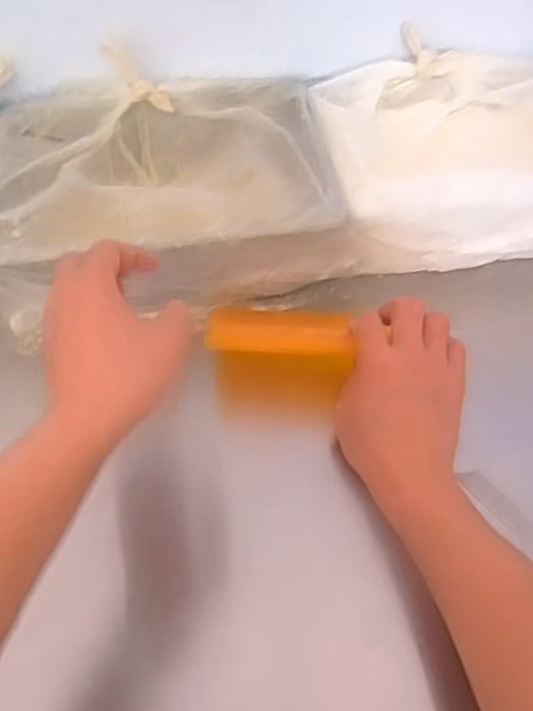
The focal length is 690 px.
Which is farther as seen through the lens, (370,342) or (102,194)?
(102,194)

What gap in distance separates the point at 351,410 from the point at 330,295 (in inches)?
7.27

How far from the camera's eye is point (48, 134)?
74.9cm

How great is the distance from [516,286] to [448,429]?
260mm

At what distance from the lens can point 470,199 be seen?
0.639m

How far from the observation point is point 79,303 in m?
0.424

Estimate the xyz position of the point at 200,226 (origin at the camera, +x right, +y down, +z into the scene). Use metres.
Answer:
(-0.054, -0.107, 0.586)

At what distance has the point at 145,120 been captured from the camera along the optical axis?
0.762 meters

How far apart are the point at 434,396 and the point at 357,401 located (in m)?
0.057

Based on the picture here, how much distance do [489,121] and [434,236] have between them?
172 mm

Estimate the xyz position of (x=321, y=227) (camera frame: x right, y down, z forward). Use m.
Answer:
(0.047, -0.108, 0.592)

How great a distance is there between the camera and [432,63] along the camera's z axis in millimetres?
753

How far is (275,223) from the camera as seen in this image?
589 millimetres

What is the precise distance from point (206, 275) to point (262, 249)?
0.197ft

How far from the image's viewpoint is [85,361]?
406 millimetres

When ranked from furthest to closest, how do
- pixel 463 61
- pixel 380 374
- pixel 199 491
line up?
pixel 463 61 → pixel 199 491 → pixel 380 374

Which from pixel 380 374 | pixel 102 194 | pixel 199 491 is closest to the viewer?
pixel 380 374

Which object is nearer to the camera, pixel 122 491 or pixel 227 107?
pixel 122 491

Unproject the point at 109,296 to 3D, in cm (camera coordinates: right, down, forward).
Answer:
(-9.7, -3.6, 43.5)

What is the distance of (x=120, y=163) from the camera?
0.768 m

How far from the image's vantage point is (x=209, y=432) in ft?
2.145

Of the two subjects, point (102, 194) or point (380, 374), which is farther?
point (102, 194)

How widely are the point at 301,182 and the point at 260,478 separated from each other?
278 millimetres
